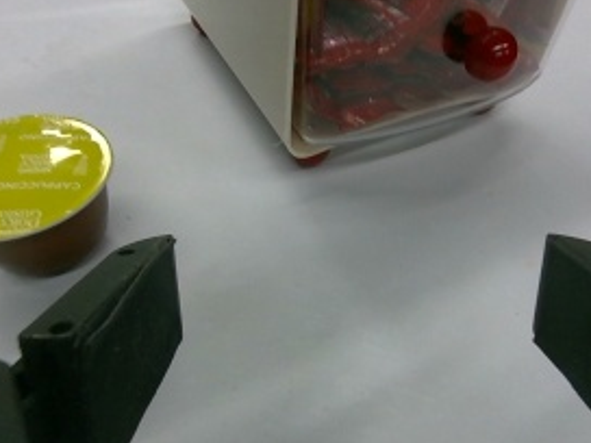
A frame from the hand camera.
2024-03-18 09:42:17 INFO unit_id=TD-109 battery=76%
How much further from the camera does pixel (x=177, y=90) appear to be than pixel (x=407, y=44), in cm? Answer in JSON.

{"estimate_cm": 7.6}

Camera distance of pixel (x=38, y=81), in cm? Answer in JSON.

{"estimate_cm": 23.5}

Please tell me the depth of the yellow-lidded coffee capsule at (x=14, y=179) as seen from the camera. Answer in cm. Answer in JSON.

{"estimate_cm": 13.6}

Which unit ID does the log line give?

TD-109

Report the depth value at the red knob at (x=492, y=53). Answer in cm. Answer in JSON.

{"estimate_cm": 14.8}

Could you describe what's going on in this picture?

Two dark gripper fingers reach in from the left and right edges over a pale surface. A capsule with a shiny lid marked cappuccino sits on the left. At the top is a white container with a see-through front, a round red knob and red wrapped items inside.

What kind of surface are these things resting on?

They are resting on a plain, smooth-looking white or pale grey surface.

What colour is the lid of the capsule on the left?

The lid is a shiny yellow-green.

